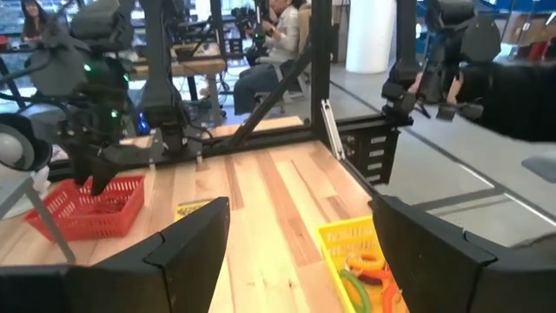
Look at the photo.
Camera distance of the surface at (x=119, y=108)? 423 millimetres
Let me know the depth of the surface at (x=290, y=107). 2709 millimetres
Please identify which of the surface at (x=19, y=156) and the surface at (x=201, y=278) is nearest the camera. the surface at (x=201, y=278)
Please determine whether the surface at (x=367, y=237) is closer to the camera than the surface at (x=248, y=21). yes
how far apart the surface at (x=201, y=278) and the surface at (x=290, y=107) 2688 millimetres
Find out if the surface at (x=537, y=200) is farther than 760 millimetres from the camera yes
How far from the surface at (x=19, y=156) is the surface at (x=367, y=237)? 604 millimetres
